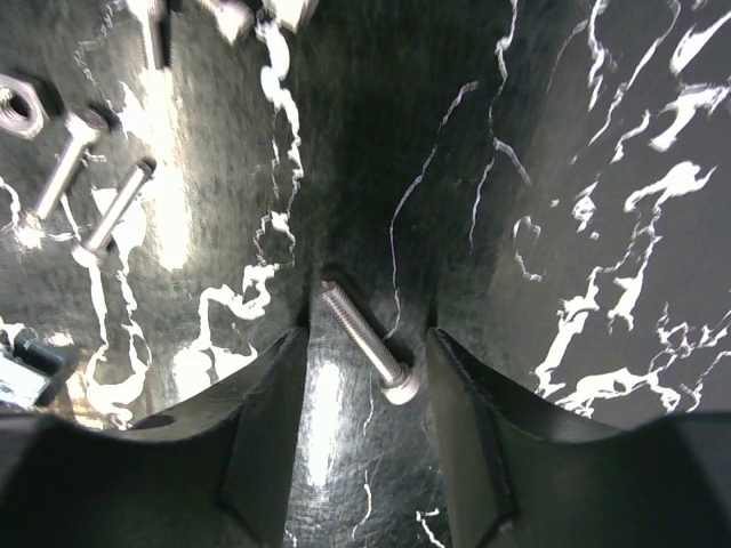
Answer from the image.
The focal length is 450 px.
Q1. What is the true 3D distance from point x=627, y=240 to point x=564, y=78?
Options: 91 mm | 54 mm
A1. 54 mm

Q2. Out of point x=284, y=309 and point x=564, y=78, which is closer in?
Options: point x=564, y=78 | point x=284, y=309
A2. point x=564, y=78

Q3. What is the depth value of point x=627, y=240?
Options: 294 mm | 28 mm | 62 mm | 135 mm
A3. 135 mm

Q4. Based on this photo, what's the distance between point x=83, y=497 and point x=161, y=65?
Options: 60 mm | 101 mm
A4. 101 mm

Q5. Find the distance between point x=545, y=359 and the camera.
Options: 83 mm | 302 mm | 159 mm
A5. 159 mm

